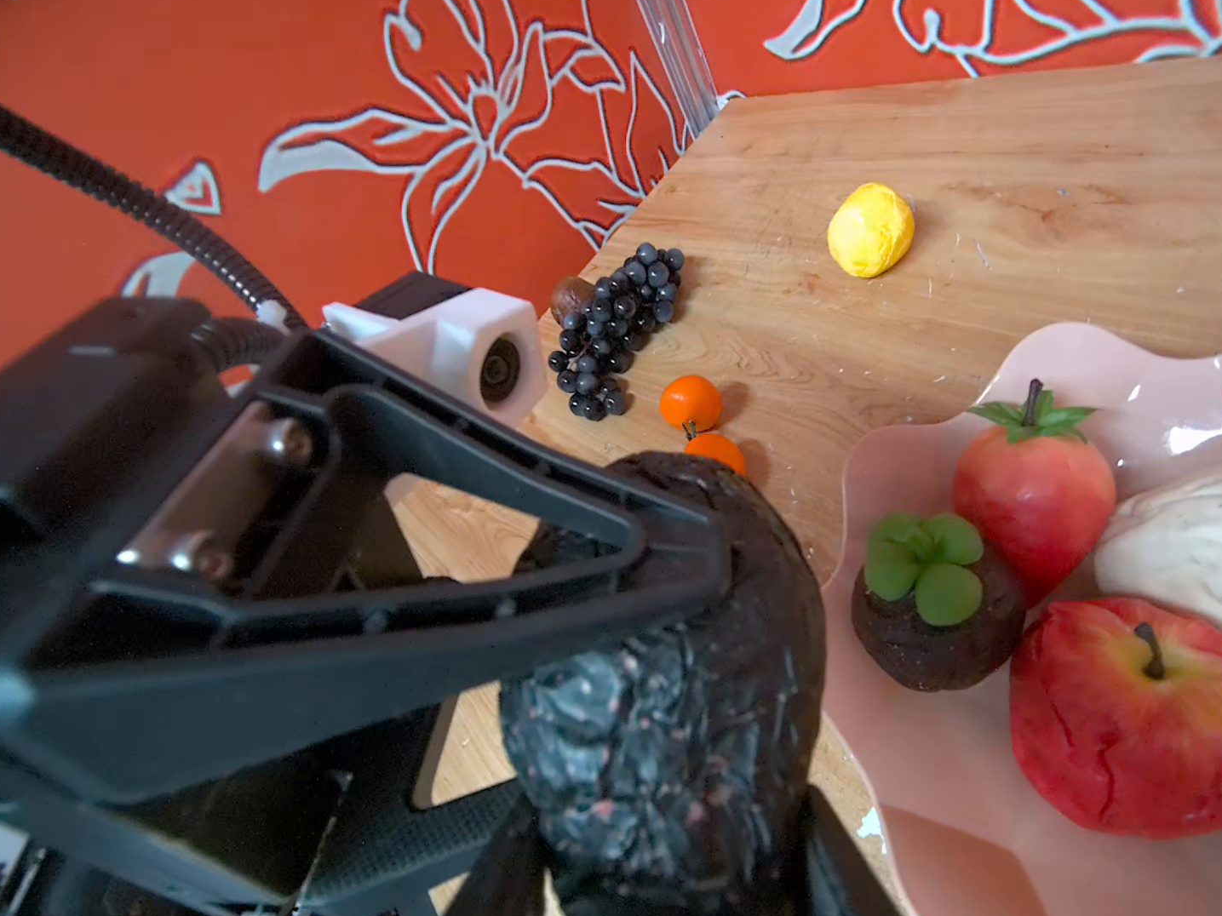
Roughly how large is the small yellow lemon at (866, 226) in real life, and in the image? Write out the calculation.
Real size ≈ 5.4 cm
Edges: (843, 203), (899, 259)
Apparent size = √((899 − 843)² + (259 − 203)²) = 79 px
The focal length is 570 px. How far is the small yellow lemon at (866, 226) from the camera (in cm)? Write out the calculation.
Distance = focal length × real size ÷ apparent size = 570 × 5.4 ÷ 79 = 39.0 cm
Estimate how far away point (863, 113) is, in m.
0.550
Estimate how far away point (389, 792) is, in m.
0.112
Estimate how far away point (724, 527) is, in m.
0.094
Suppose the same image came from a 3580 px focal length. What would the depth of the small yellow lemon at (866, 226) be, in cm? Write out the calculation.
Distance = focal length × real size ÷ apparent size = 3580 × 5.4 ÷ 79 = 244.7 cm
